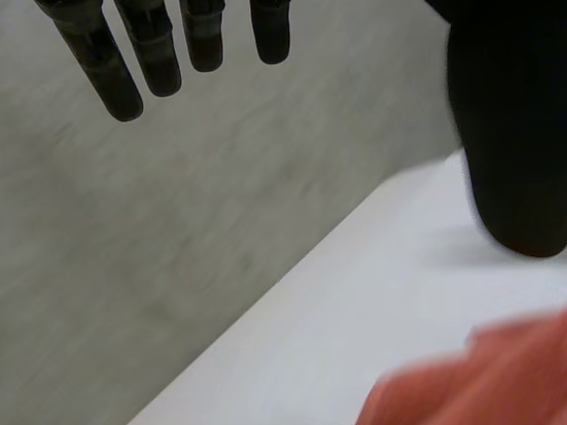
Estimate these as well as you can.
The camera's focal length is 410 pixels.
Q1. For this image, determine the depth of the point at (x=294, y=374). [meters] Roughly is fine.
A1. 0.46m

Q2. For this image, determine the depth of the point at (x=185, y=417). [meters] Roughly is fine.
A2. 0.52m

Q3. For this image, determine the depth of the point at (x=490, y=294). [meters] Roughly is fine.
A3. 0.39m

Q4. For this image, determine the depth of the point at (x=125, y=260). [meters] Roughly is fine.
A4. 0.64m

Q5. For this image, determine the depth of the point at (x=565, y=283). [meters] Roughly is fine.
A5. 0.35m

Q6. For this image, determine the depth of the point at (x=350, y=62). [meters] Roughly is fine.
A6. 1.00m

